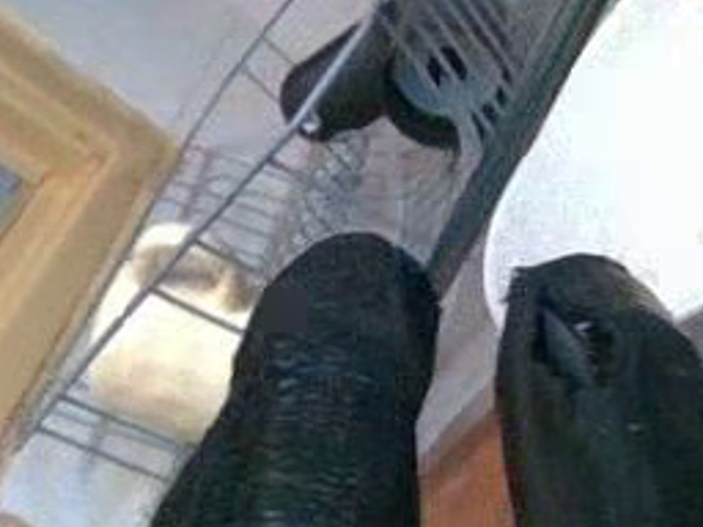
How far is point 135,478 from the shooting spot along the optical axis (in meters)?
0.591

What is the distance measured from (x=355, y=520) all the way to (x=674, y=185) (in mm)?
264

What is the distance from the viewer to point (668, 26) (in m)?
0.314

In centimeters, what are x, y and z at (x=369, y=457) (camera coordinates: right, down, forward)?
(0.1, 1.1, 6.6)

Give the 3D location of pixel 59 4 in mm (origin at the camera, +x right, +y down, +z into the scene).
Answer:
(-206, -183, 771)

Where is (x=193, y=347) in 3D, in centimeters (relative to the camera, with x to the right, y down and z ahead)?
(-7.2, 3.8, 50.9)

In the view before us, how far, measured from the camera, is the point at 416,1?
517 millimetres

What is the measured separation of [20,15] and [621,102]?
0.541m

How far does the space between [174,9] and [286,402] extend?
2.608 ft

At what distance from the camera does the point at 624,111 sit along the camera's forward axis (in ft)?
1.039

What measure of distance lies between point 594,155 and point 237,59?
558 millimetres

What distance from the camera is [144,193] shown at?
2.393 feet

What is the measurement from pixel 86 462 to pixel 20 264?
5.86 inches

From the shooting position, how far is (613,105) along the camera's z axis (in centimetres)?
31.8

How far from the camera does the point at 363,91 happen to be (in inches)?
24.07

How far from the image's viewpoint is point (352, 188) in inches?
27.32

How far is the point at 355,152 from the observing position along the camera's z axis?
679mm
